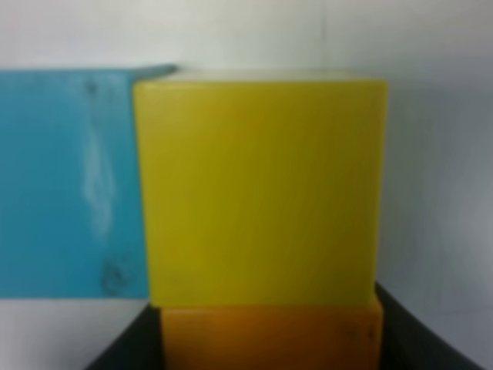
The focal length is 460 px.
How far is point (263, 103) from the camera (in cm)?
7.2
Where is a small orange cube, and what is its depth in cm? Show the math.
Location: (270, 338)
Edge pixels: (162, 332), (381, 332)
Size in pixels = 381 - 162 = 219 px
Physical size ≈ 4.0 cm
Distance from the camera = focal length * physical size / size in pixels = 460 * 4.0 / 219 = 8.4 cm
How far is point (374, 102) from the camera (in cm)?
7.2
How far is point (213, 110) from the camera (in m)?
0.073
